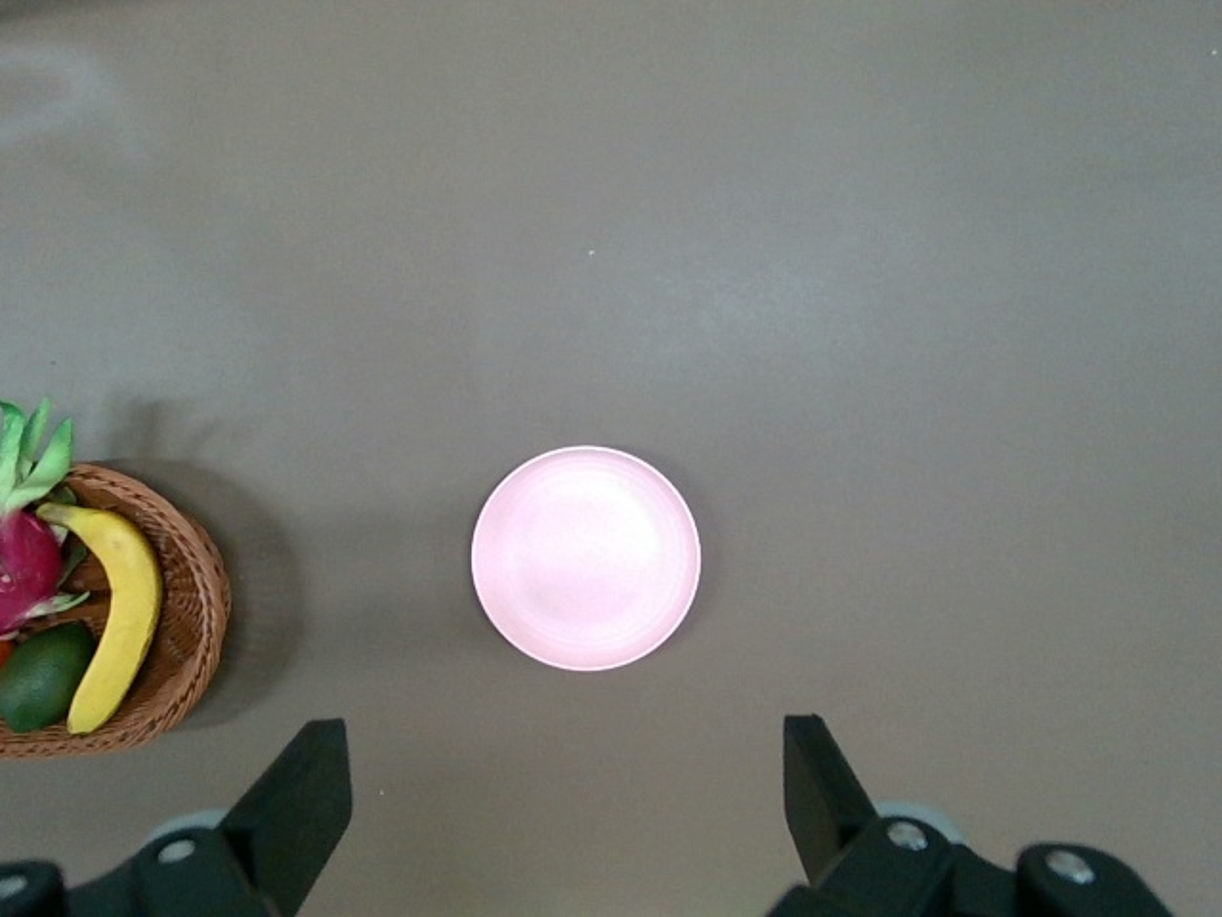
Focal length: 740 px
If this photo were printed on thin paper, held up to a light and viewed from the back, on which side would the banana be: right or left?
Right.
If you push the banana toward the centre of the photo, on which side of it are you, right or left?
Left.
